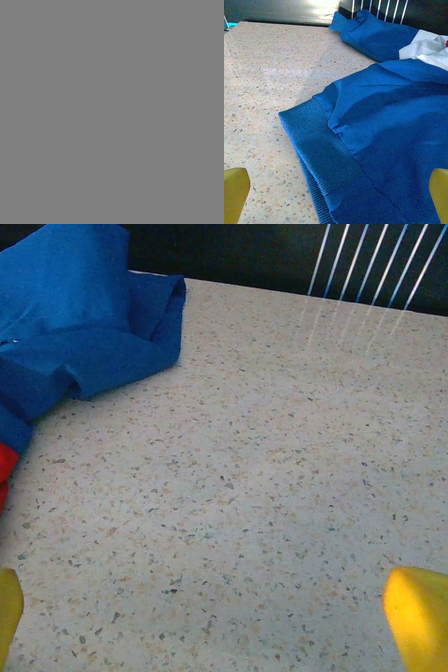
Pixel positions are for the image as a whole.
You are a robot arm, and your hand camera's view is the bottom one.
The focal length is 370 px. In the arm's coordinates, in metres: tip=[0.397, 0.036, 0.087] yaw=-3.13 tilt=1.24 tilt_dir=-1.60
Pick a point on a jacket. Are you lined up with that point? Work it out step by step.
Jacket: pixel (37, 336)
Going straight down, the gripper lands at: (184, 668)
Error right in the image ≈ -0.097 m
Error up in the image ≈ 0.165 m
Image right, in the arm's axes = (cos(yaw), sin(yaw)) = (cos(-3.13), sin(-3.13)) = (-1.000, -0.012)
Image up, in the arm's axes = (-sin(yaw), cos(yaw)) = (0.012, -1.000)
Move = error right × image right + error up × image up = -0.097 × (-1.000, -0.012) + 0.165 × (0.012, -1.000) = (0.099, -0.164) m
New position = tip + move = (0.397, 0.036) + (0.099, -0.164) = (0.496, -0.128) m
Length of the move = √(0.099² + (-0.164)²) = 0.192 m
Lined up (within 0.02 m)? 0.192 ≥ 0.02, so no
